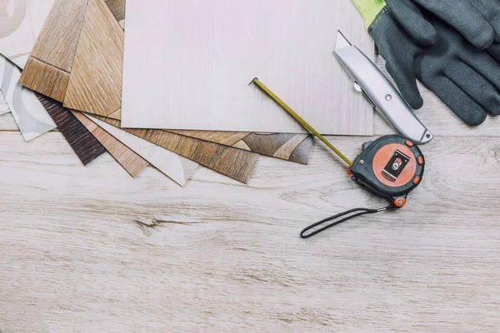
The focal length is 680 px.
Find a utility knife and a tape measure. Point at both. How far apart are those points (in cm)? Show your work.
Utility knife: pixel (380, 91), depth ≈ 85.0 cm
Tape measure: pixel (370, 168), depth ≈ 84.2 cm
Difference in the image plane ≈ 9.7 cm
Depth difference = 85.0 - 84.2 = 0.8 cm
Total distance = √(difference in the image plane² + depth difference²) = √(9.7² + 0.8²) = 9.7 cm
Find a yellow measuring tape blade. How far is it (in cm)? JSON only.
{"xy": [300, 119], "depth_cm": 85.3}
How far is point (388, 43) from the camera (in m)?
0.844
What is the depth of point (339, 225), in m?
0.870
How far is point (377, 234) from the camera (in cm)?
86.7
